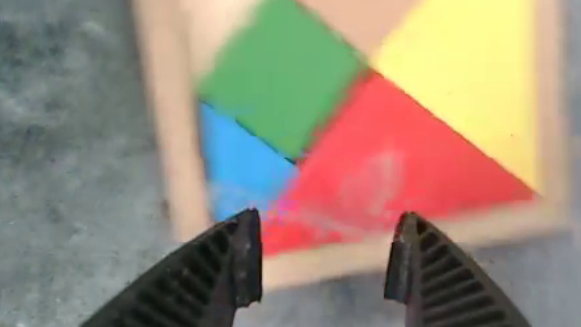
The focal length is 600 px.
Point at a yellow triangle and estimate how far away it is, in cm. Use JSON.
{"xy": [471, 69], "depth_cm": 18.7}
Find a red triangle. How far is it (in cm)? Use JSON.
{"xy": [392, 158], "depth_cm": 18.6}
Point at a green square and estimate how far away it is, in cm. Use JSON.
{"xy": [279, 69], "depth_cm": 17.7}
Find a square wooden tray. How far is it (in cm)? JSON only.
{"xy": [148, 29], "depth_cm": 17.0}
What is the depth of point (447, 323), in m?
0.10
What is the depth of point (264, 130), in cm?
17.9
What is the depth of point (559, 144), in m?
0.20
